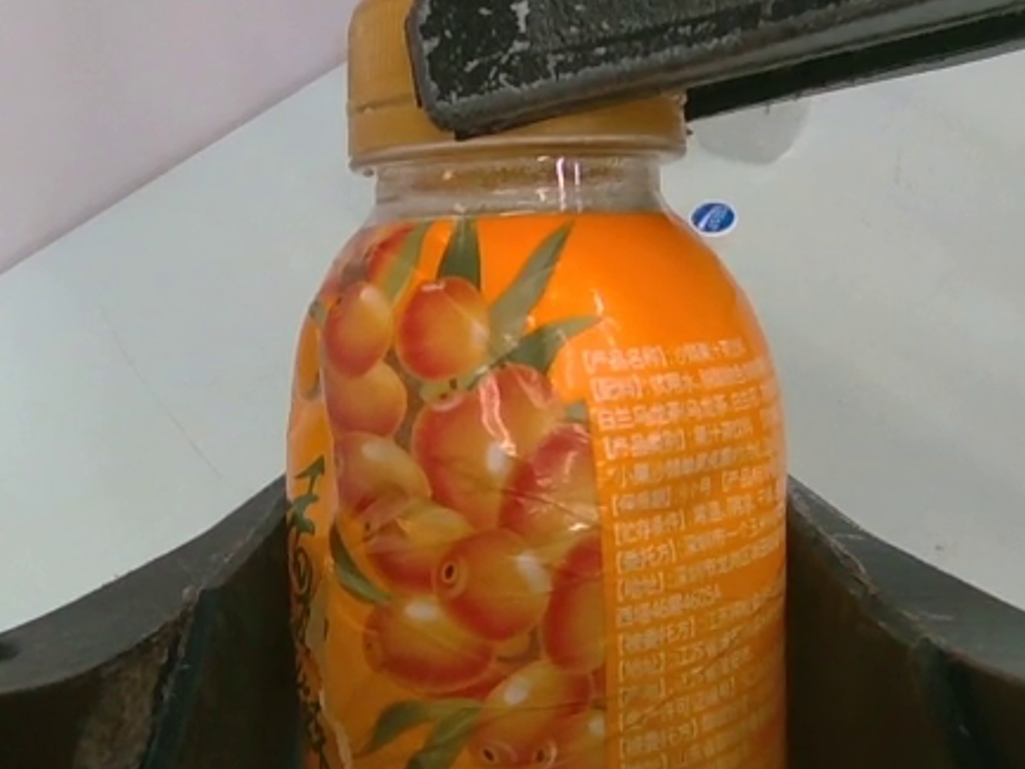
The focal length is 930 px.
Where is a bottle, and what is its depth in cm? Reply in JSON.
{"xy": [538, 424], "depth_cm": 9.3}
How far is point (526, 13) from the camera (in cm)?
9.7
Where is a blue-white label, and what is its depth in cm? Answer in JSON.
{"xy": [713, 216], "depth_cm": 54.9}
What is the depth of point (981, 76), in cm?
58.5
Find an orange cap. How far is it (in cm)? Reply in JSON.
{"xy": [391, 126], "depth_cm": 10.8}
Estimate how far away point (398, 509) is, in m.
0.097
